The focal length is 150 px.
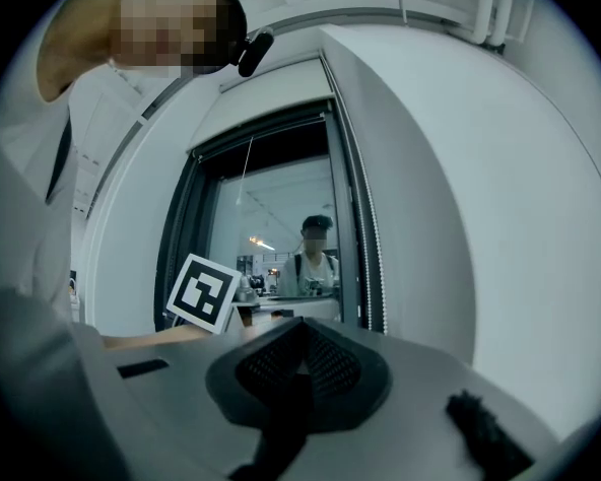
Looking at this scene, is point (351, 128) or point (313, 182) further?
point (313, 182)

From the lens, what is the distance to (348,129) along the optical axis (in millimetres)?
388

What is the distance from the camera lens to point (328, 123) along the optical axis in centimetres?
46.4

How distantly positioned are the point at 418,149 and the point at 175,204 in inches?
32.38

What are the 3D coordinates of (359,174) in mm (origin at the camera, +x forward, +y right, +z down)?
(338, 142, -161)

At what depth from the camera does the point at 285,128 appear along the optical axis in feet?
1.745

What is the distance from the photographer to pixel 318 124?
1.659ft

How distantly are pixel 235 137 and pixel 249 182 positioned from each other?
223 millimetres

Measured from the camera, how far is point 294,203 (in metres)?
0.616

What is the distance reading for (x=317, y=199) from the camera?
583 mm

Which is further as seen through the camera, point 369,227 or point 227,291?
point 369,227

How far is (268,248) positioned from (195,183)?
1.641 ft

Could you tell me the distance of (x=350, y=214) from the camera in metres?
0.357

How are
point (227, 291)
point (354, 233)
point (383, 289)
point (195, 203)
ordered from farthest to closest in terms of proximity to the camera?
point (195, 203), point (354, 233), point (383, 289), point (227, 291)

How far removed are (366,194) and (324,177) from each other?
322 mm

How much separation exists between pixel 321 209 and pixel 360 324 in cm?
41.0

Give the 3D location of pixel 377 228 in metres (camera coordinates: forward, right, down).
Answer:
(0.290, 0.155, -0.024)

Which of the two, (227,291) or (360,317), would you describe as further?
(360,317)

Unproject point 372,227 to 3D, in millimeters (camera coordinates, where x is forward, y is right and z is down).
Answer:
(297, 147, -26)

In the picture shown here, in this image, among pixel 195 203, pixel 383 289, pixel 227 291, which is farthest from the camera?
pixel 195 203

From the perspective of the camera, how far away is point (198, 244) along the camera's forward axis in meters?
0.660

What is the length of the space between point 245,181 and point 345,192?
0.573 meters

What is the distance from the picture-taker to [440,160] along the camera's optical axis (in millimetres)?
75
